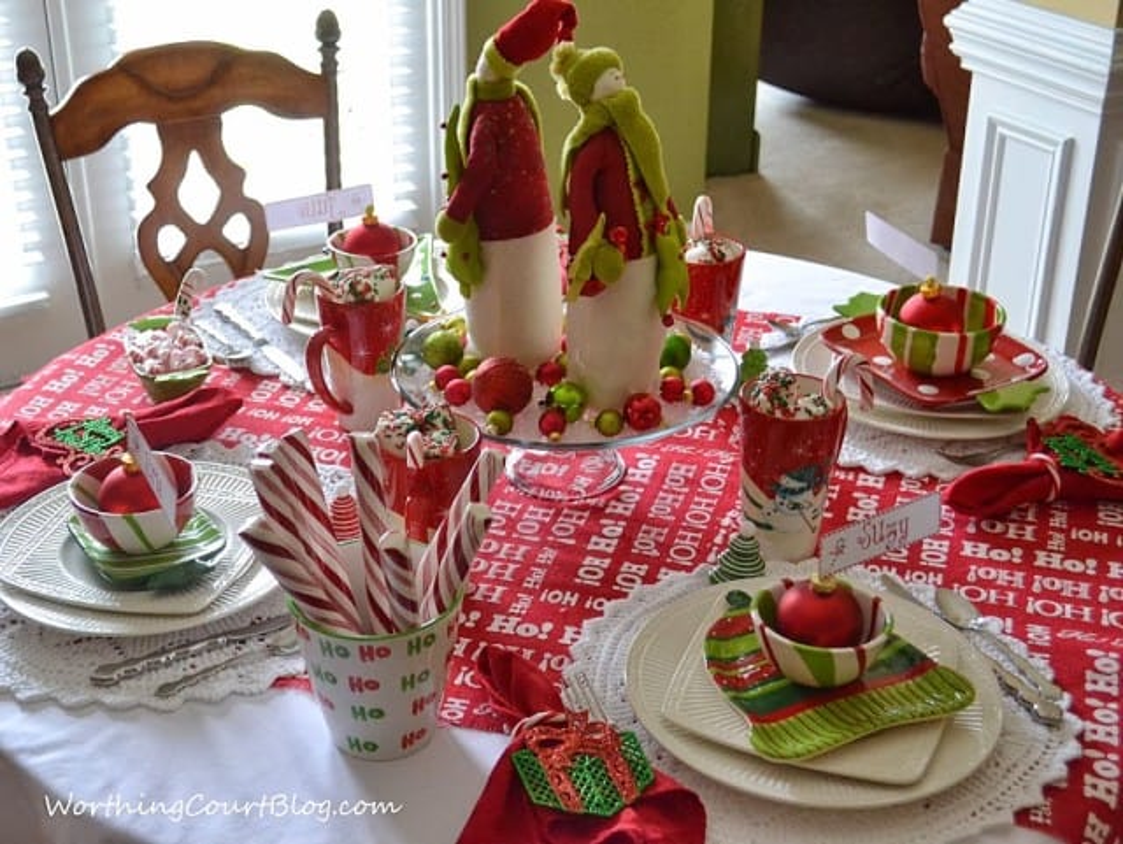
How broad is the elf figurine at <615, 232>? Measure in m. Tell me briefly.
Close to 0.10 m.
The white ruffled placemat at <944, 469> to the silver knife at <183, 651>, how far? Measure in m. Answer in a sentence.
I get 0.74 m.
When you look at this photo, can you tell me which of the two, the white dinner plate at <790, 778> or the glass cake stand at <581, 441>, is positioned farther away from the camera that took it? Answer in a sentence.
It's the glass cake stand.
